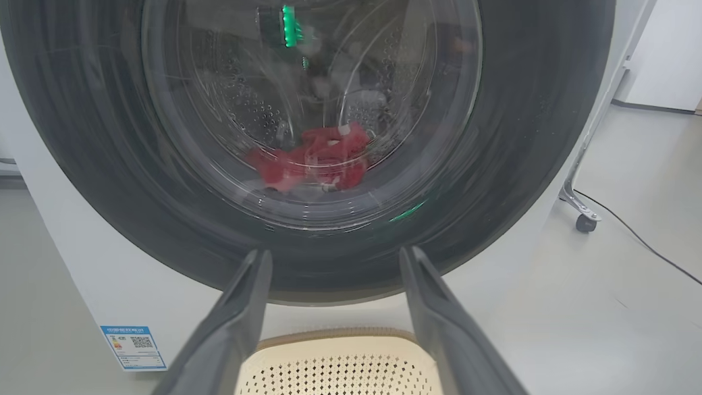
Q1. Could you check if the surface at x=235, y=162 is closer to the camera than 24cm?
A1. No

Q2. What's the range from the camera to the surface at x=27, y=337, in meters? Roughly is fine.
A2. 0.41m

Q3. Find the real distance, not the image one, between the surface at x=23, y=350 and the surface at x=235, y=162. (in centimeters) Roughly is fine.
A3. 42cm

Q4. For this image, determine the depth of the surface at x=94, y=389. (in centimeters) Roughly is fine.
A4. 39cm

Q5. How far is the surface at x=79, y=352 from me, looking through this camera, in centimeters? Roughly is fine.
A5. 42cm

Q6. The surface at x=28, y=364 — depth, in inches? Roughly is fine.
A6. 15in

